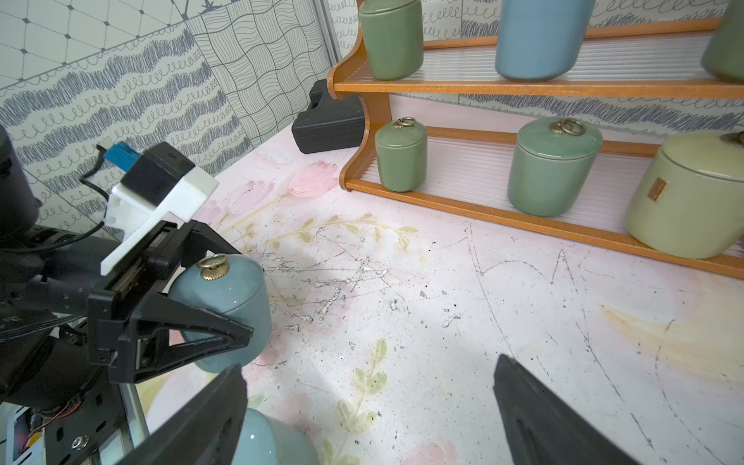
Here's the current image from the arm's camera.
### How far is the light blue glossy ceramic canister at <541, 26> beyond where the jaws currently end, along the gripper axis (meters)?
Something like 0.217 m.

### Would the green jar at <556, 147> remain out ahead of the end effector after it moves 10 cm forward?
yes

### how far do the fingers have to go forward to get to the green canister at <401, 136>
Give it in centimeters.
It's 30.5 cm.

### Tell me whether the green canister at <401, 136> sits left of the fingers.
no

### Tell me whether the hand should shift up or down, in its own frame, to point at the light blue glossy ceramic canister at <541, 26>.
Move up.

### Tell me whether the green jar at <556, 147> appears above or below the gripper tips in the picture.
In the picture, the green jar at <556, 147> is above the gripper tips.

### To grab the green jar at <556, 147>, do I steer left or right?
It's right for the green jar at <556, 147>.

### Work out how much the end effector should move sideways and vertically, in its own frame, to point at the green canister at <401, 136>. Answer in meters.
It's 0.042 m right and 0.032 m up in the gripper's frame.

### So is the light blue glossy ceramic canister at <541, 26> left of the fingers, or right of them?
Right, judging by the image.

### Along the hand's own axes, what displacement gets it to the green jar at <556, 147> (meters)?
In the end effector's frame, the offset from the fingertips to the green jar at <556, 147> is 0.195 m right, 0.035 m up and 0.218 m forward.

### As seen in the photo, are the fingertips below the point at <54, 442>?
No.

